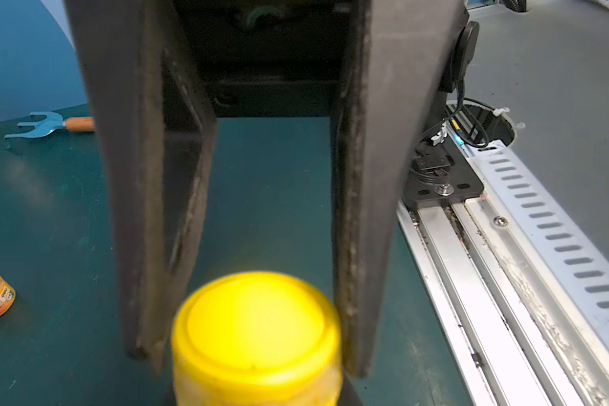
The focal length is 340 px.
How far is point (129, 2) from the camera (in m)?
0.069
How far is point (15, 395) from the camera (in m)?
0.265
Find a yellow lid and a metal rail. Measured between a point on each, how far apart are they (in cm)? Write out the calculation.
Yellow lid: pixel (256, 319), depth: about 7.0 cm
Metal rail: pixel (515, 279), depth: about 26.2 cm
Difference across the image: about 20.6 cm
Depth difference = 26.2 - 7.0 = 19.2 cm
Total distance = sqrt(difference across the image^2 + depth difference^2) = sqrt(20.6^2 + 19.2^2) = 28.2 cm
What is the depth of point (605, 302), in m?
0.242
